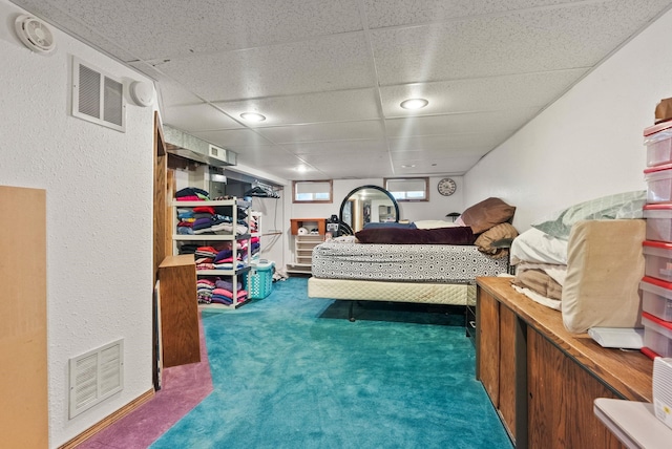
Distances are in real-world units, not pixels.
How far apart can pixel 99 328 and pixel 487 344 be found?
2.23 m

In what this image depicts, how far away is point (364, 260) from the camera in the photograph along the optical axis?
303 centimetres

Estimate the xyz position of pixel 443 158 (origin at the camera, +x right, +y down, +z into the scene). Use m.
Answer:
(1.50, -0.91, 3.93)

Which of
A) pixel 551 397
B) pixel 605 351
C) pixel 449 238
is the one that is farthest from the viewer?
pixel 449 238

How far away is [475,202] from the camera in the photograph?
13.8ft

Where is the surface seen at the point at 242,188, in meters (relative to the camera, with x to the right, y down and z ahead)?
(-1.71, -0.66, 5.12)

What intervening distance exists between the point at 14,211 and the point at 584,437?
87.6 inches

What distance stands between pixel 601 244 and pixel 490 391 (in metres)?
1.29

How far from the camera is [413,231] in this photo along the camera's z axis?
3148mm

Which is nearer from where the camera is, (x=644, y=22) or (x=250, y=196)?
(x=644, y=22)

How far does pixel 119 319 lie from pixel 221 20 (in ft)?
5.35

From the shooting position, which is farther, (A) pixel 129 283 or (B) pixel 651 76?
(A) pixel 129 283

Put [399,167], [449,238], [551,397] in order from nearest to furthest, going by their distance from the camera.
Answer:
[551,397] → [449,238] → [399,167]

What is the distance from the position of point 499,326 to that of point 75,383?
2214mm

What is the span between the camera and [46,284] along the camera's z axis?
126 centimetres

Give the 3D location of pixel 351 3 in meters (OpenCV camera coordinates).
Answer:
(0.06, -0.85, 1.08)

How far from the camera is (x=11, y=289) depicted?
3.74ft

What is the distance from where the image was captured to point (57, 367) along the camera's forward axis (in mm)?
1311

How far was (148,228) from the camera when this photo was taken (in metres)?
1.77

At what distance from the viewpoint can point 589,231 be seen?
0.84 metres

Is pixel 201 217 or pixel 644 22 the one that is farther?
pixel 201 217

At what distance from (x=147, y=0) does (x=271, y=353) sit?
232cm

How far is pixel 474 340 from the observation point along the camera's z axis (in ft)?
8.45
